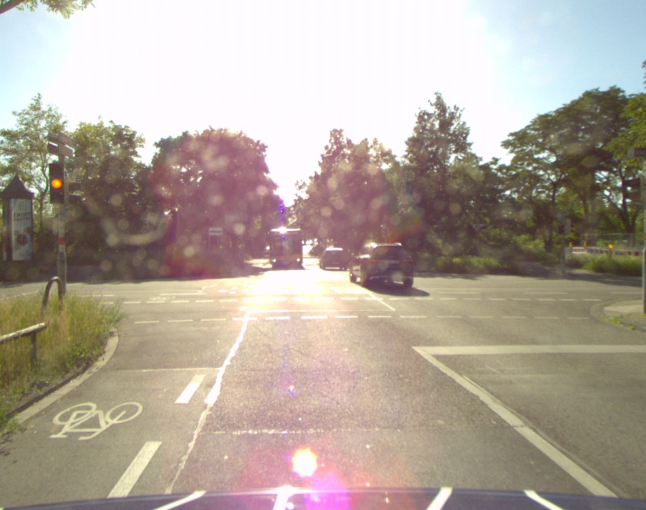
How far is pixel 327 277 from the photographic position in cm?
2043

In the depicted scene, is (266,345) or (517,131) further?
(517,131)

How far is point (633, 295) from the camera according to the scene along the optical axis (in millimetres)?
13941

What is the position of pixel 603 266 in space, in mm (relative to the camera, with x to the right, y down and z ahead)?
(14836, 618, 27011)

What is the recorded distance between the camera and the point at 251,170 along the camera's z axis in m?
44.2

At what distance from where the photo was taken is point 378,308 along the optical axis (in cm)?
1074

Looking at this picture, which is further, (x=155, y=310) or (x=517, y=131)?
(x=517, y=131)

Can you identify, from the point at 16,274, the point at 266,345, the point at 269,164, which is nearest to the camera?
the point at 266,345

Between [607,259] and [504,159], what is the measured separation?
26.9 metres

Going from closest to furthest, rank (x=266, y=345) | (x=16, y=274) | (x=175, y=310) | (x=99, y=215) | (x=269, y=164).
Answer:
(x=266, y=345) < (x=175, y=310) < (x=16, y=274) < (x=99, y=215) < (x=269, y=164)

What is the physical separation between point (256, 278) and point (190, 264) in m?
4.65

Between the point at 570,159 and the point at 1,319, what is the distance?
45051 millimetres

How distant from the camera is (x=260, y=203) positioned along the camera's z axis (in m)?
42.6

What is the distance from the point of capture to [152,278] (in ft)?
78.8

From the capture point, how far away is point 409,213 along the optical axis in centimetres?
4527

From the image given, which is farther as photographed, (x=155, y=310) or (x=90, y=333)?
(x=155, y=310)

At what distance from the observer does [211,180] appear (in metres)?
41.3

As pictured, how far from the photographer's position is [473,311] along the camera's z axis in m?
10.3

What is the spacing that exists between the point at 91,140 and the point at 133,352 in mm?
32418

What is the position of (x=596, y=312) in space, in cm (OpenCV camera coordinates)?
(567, 120, 1061)

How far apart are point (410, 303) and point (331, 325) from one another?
12.0 ft

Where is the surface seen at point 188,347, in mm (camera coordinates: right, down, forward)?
(-2265, 1520, 7746)

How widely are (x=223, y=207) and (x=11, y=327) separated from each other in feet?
111
